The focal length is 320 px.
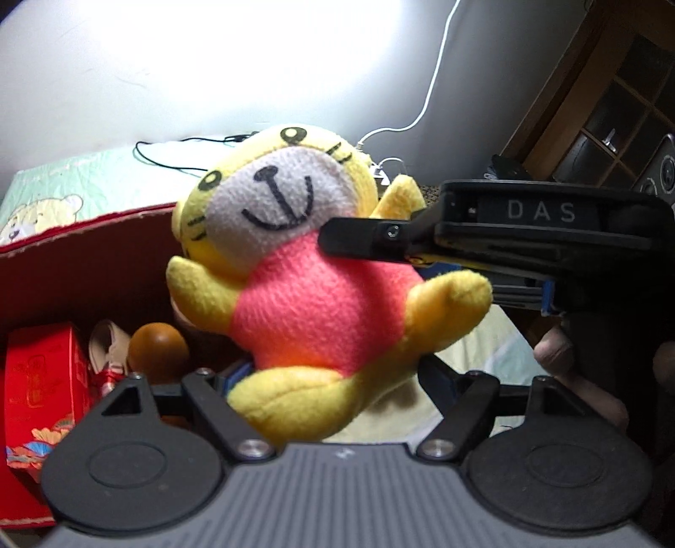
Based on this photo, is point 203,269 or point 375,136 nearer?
point 203,269

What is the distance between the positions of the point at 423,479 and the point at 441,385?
0.214 ft

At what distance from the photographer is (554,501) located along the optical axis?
1.43 inches

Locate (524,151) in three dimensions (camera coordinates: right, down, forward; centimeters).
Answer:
(83.4, -61.1, 122.2)

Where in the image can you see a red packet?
(40, 380)

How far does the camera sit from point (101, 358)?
0.663 ft

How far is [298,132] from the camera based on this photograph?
14.6cm

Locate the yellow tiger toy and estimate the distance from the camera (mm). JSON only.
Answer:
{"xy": [312, 295], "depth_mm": 128}

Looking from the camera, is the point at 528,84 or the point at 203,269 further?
the point at 528,84

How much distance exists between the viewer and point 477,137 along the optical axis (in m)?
1.06

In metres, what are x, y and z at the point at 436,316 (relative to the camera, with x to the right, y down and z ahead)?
(0.036, 0.015, 0.124)

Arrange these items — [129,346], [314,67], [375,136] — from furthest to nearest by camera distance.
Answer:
1. [375,136]
2. [314,67]
3. [129,346]

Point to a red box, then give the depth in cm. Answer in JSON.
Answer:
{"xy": [85, 261], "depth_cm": 18.3}

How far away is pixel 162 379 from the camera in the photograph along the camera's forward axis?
205 millimetres

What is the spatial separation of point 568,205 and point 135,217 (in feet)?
0.84

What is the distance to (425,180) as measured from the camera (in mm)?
1102

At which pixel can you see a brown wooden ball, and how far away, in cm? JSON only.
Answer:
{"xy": [158, 350], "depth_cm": 20.1}

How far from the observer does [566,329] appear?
0.11 m

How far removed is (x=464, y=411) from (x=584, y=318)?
68mm

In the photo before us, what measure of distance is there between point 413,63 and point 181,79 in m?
0.56

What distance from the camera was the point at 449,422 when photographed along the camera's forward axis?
0.231 feet
